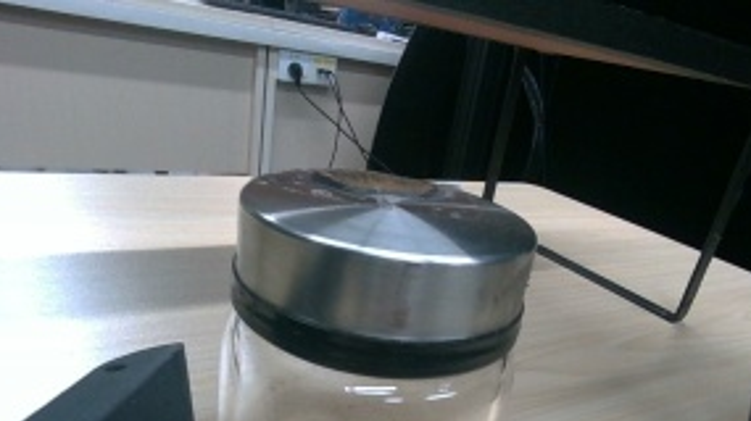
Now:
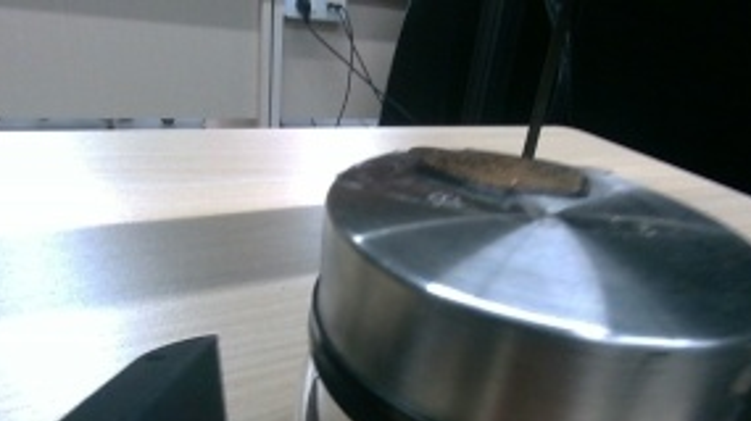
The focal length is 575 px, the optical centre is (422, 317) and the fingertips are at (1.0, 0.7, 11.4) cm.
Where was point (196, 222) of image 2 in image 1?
[176, 252]
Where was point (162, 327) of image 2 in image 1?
[139, 335]
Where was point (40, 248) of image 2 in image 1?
[34, 269]
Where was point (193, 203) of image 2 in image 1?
[175, 237]
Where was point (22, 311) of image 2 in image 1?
[15, 318]
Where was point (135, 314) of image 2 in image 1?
[116, 324]
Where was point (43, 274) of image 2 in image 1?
[35, 290]
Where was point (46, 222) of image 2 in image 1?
[38, 248]
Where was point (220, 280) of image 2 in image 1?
[193, 299]
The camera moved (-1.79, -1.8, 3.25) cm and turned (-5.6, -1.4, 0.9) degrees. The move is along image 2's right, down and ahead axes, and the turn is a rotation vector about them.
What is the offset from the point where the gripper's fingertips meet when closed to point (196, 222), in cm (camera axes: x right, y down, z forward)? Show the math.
Same point in image 1: (176, 252)
Lens distortion: small
Corrected for the turn = (176, 252) rotated by (5.6, 1.4, -0.9) degrees = (187, 199)
Disparity in y = 199 - 222 = -23 px
Pixels from centre = 199 - 317 = -118 px
Depth = (focal length × move down - pixels from centre × move ahead) / disparity = (575 × (-1.8) - (-118) × 3.25) / (-23) = (-1035 - (-383.5)) / (-23) = -651.5 / (-23) = 28.3 cm
Right of the camera = (x - centre x) × depth / focal length = (196 - 422) × 28.3 / 575 = -11.1 cm
Down from the camera = (y - centre y) × depth / focal length = (222 - 317) × 28.3 / 575 = -4.7 cm
Offset = (right, down, depth) - fingertips = (-11.1, -4.7, 28.3) - (1.0, 0.7, 11.4) = (-12.1, -5.4, 16.9) cm
Is that point where the fingertips would close? no
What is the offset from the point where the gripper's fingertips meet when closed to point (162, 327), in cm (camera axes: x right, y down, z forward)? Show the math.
Same point in image 1: (139, 335)
Lens distortion: small
Corrected for the turn = (139, 335) rotated by (5.6, 1.4, -0.9) degrees = (156, 283)
Disparity in y = 283 - 327 = -44 px
Pixels from centre = 283 - 317 = -34 px
Depth = (focal length × move down - pixels from centre × move ahead) / disparity = (575 × (-1.8) - (-34) × 3.25) / (-44) = (-1035 - (-110.5)) / (-44) = -924.5 / (-44) = 21.0 cm
Right of the camera = (x - centre x) × depth / focal length = (162 - 422) × 21.0 / 575 = -9.5 cm
Down from the camera = (y - centre y) × depth / focal length = (327 - 317) × 21.0 / 575 = 0.4 cm
Offset = (right, down, depth) - fingertips = (-9.5, 0.4, 21.0) - (1.0, 0.7, 11.4) = (-10.5, -0.3, 9.6) cm
Is that point where the fingertips would close? no
